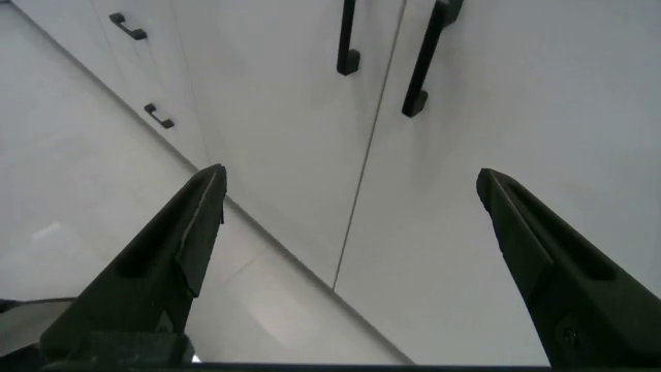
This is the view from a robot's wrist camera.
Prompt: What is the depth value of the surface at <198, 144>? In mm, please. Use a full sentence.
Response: The distance between the lens and the surface at <198, 144> is 780 millimetres.

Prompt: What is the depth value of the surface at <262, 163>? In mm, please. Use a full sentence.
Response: The distance between the lens and the surface at <262, 163> is 613 millimetres.

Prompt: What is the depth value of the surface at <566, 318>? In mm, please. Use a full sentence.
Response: The distance between the lens and the surface at <566, 318> is 79 millimetres.

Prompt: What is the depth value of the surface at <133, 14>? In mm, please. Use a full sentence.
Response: The distance between the lens and the surface at <133, 14> is 652 millimetres.

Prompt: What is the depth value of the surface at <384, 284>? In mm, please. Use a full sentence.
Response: The distance between the lens and the surface at <384, 284> is 553 millimetres.

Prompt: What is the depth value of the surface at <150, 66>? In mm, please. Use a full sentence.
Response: The distance between the lens and the surface at <150, 66> is 734 millimetres.

